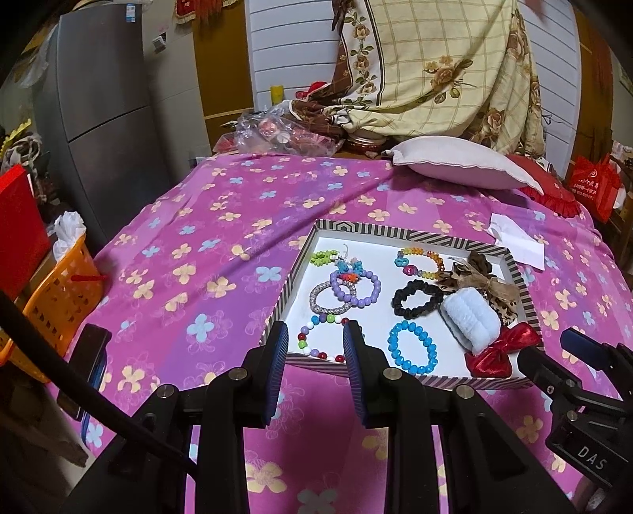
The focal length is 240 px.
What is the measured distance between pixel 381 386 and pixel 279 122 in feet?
3.208

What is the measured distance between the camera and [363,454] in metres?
0.172

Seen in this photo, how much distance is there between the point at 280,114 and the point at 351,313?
871mm

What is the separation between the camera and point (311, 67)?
2.813ft

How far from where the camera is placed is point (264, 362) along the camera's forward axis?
86 mm

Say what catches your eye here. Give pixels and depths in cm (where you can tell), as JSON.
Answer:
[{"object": "blue bead bracelet", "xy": [412, 347]}, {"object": "multicoloured bead bracelet", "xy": [321, 341]}, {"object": "red bow", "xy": [501, 350], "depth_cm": 20.4}, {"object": "purple bracelet", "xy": [355, 288]}, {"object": "white fluffy band", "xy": [470, 318]}, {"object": "striped-rim white tray", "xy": [404, 231], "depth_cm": 35.5}]

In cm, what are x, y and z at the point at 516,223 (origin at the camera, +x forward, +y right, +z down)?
(40.9, 45.6, -9.4)

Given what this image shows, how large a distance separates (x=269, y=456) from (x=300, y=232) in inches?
13.45

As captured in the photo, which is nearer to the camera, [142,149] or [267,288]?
[267,288]

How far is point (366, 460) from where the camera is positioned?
16.7 centimetres

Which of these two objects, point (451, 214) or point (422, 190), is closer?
point (451, 214)

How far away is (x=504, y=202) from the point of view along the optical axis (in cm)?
48.2

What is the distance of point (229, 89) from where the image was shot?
3.216 feet

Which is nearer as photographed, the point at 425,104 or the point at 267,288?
the point at 267,288

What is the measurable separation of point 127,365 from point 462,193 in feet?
2.504

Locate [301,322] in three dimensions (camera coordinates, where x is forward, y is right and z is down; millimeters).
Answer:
(285, -18, 69)

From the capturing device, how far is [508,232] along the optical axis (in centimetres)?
37.8

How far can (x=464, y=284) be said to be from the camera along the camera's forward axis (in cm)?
26.9
